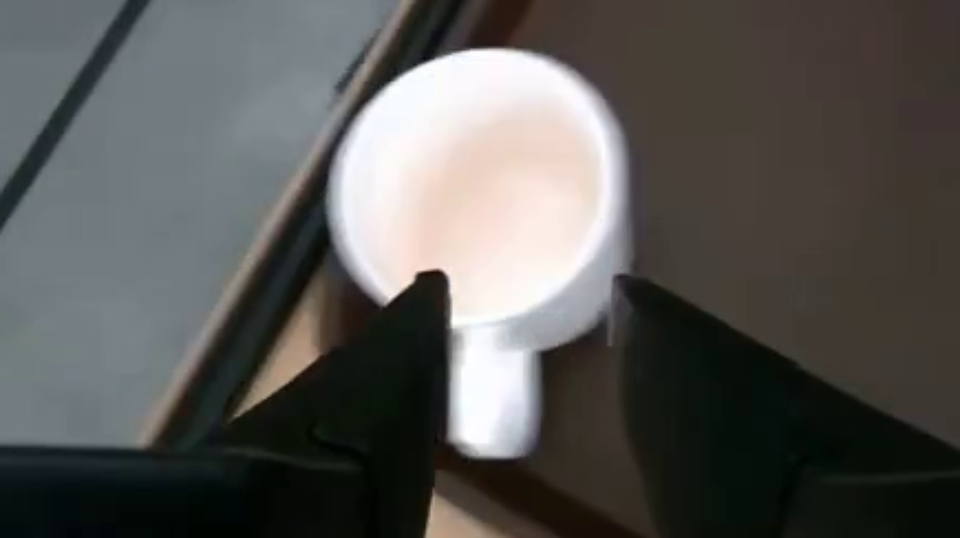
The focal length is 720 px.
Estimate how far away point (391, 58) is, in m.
0.342
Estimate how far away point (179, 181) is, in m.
1.329
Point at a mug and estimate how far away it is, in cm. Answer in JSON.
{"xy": [480, 190], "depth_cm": 21.7}
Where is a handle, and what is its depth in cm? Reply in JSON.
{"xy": [495, 400], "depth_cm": 20.7}
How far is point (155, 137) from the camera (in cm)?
138.3
